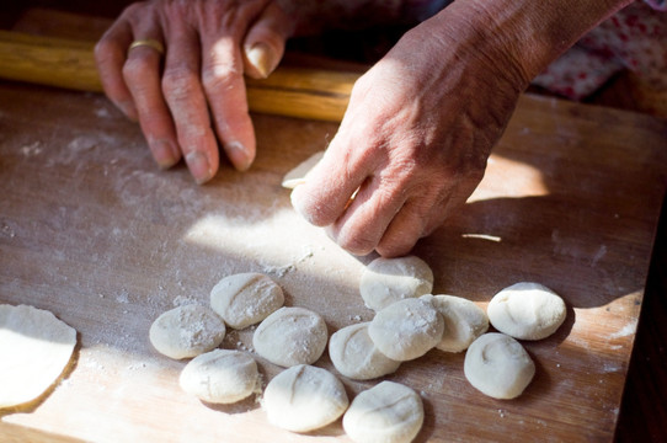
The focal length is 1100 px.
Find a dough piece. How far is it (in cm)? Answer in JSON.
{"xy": [304, 399], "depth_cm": 53.5}
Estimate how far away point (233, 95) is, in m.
0.667
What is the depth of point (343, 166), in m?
0.568
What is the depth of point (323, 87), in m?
0.689
